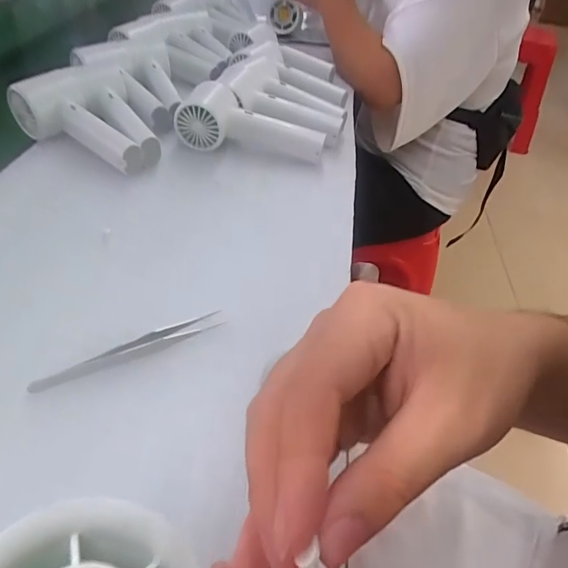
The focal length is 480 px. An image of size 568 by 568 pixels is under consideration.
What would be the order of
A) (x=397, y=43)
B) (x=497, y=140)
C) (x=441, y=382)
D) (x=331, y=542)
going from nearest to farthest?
1. (x=331, y=542)
2. (x=441, y=382)
3. (x=397, y=43)
4. (x=497, y=140)

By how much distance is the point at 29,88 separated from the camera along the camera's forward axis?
0.449m

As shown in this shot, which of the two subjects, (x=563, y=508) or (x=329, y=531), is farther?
(x=563, y=508)

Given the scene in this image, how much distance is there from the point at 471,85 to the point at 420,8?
251 mm

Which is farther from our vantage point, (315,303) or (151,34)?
(315,303)

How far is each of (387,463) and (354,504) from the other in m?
0.016

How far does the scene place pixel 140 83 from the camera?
523 mm

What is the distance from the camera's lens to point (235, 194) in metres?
0.552

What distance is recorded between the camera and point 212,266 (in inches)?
25.50

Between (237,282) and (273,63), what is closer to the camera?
(273,63)

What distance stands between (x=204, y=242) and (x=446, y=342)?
0.483 meters

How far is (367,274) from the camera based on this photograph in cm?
135.9

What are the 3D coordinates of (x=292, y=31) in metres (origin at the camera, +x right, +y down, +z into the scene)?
(0.013, -0.388, 0.730)

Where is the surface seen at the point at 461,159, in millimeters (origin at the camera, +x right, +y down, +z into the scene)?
(311, -217, 832)

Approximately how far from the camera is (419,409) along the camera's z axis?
15.8cm

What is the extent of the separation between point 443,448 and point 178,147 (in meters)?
0.434

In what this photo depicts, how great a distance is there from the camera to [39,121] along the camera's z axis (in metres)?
0.464

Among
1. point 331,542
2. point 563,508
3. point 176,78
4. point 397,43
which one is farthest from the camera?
point 397,43

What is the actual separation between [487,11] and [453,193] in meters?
0.284

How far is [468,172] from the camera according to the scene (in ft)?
2.803

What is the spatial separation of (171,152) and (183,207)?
0.080 m

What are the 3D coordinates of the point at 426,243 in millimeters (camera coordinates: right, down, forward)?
(285, -81, 952)

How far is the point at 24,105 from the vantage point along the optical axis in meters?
0.454
